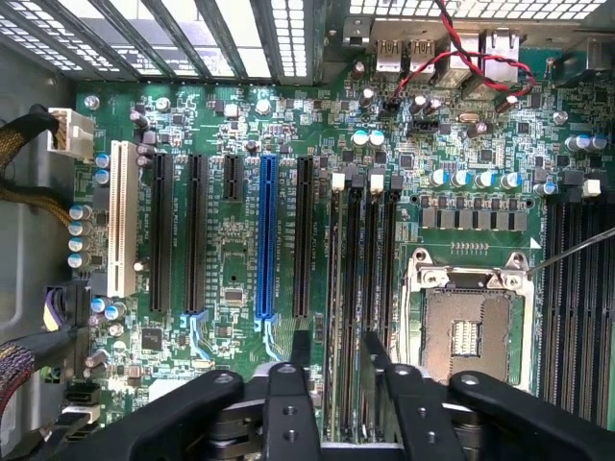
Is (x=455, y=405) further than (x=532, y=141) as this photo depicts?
No

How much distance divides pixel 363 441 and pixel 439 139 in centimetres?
17.8

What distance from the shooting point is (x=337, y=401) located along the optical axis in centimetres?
21.7

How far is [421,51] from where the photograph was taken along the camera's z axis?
0.201 m

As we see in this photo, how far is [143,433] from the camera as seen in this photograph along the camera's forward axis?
0.077 m

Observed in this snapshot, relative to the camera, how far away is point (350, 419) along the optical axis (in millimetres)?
216

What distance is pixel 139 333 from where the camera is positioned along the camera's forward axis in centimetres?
22.2

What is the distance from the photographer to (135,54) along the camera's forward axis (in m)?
0.187

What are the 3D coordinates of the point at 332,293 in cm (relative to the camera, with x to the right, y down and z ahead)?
(1.4, 3.4, 21.8)

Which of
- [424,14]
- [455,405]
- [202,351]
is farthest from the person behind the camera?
[202,351]

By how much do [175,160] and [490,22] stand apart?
180 millimetres

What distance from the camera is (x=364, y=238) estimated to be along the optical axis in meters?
0.217

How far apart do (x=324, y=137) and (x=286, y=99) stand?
0.102 feet

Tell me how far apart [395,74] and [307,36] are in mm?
65

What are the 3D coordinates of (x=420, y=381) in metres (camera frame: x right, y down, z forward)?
(0.031, 0.040, 0.102)

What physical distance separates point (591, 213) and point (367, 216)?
127mm

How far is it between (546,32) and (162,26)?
0.183 meters

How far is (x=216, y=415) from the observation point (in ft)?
0.304

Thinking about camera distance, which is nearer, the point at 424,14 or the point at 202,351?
the point at 424,14

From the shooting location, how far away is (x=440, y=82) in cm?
20.8

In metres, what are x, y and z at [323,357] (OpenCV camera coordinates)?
(0.010, 0.072, 0.220)

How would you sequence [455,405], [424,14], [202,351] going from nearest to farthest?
[455,405]
[424,14]
[202,351]

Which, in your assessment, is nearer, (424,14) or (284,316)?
(424,14)
